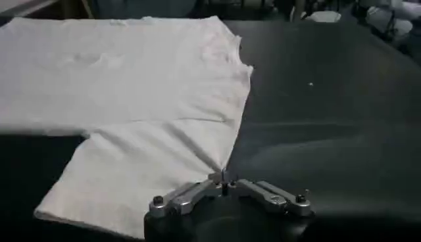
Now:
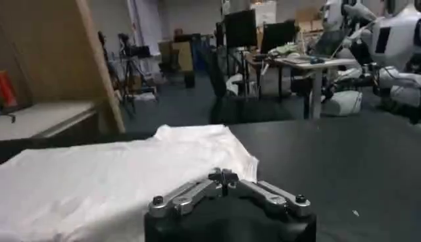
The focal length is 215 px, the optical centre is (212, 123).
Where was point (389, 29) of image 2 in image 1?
out of view
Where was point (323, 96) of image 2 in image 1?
[304, 13]
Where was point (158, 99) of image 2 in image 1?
[125, 3]
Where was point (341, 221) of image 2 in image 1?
[302, 90]
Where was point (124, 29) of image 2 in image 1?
out of view
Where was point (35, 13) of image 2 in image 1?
out of view
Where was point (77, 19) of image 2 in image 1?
out of view
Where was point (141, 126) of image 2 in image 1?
hidden
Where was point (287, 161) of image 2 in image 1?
[267, 52]
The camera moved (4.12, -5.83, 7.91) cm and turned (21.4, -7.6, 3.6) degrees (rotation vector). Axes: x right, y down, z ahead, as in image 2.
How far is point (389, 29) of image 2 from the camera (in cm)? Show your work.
Match in image 1: out of view, so can't triangulate
Depth by eye: about 153.9 cm
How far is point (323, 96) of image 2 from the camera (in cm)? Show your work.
Match in image 1: (304, 13)
Lens distortion: small
Corrected for the turn = (304, 13) rotated by (-21.4, 7.6, -3.6) degrees = (323, 92)
Shift in y = 92 - 96 = -4 px, too small to triangulate
Depth by eye: about 191.8 cm
